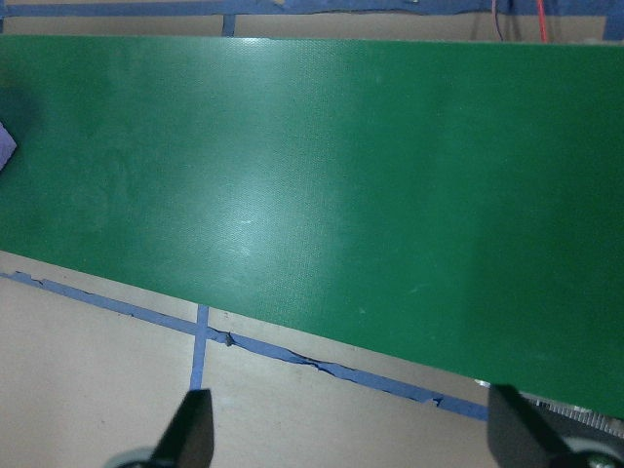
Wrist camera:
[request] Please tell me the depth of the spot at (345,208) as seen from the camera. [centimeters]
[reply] 22.6cm.
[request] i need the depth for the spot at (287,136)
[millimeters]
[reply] 235mm.
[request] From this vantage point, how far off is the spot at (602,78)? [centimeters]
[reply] 18.2cm.
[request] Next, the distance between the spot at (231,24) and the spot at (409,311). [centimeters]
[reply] 23.5cm.
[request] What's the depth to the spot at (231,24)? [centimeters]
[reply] 31.8cm.
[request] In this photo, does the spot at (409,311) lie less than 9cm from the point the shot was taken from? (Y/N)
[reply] N.
